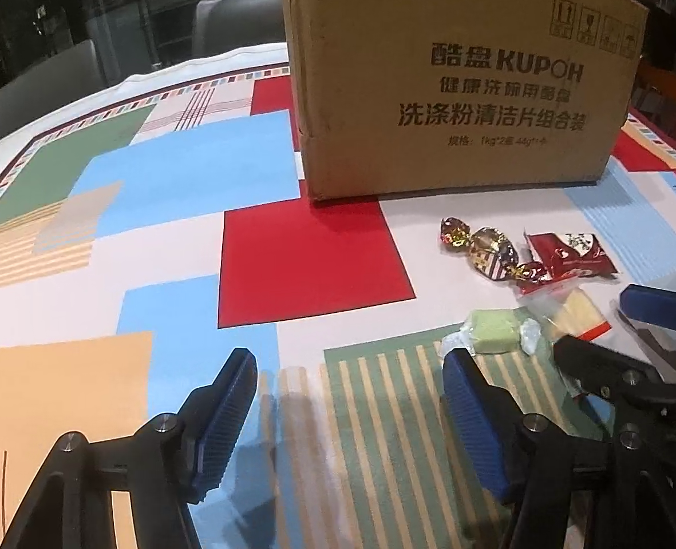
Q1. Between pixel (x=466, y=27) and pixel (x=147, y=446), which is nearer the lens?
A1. pixel (x=147, y=446)

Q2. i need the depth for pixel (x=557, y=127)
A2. ~17.5 cm

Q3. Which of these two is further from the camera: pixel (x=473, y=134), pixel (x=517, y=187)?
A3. pixel (x=517, y=187)

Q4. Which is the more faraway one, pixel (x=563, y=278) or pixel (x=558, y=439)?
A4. pixel (x=563, y=278)

